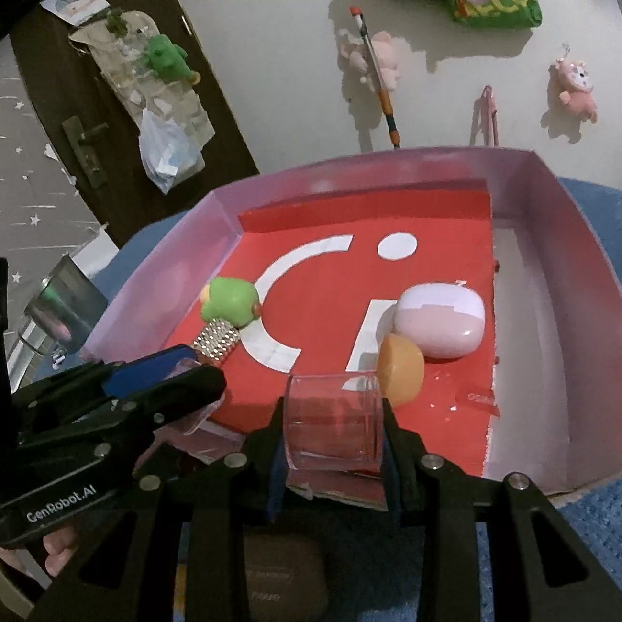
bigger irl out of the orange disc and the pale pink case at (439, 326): the pale pink case
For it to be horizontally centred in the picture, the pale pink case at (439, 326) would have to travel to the left.
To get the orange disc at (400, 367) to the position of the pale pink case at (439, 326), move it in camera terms 2.4 centimetres to the right, 1.9 centimetres up and 1.5 centimetres forward.
